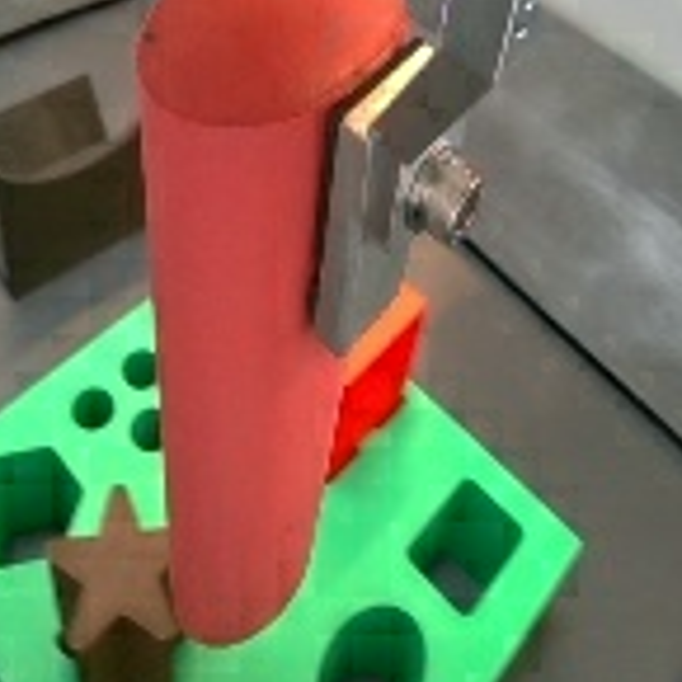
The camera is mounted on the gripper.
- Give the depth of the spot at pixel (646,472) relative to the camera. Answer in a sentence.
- From the lens, the spot at pixel (646,472) is about 18 inches away.
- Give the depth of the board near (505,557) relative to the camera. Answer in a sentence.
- From the lens, the board near (505,557) is about 15 inches away.
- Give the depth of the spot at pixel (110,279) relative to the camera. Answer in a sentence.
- From the lens, the spot at pixel (110,279) is about 19 inches away.
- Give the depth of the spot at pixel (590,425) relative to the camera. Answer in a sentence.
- From the lens, the spot at pixel (590,425) is about 19 inches away.
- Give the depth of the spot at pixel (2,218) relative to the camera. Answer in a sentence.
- From the lens, the spot at pixel (2,218) is about 17 inches away.
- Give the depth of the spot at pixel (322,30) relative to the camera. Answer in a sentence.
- From the lens, the spot at pixel (322,30) is about 5 inches away.
